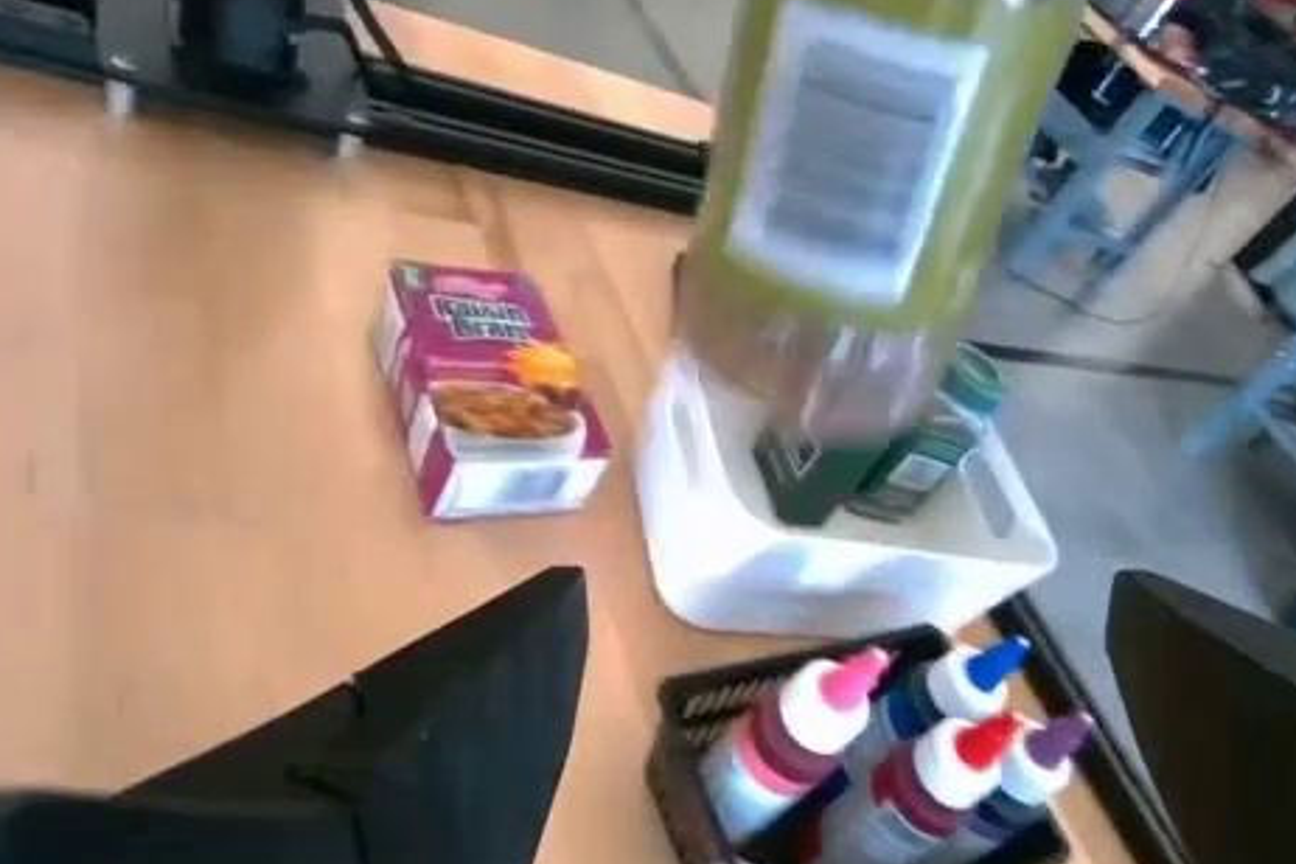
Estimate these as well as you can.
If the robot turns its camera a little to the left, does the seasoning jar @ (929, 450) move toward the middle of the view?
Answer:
No
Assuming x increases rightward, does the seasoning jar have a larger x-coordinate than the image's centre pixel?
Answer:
Yes
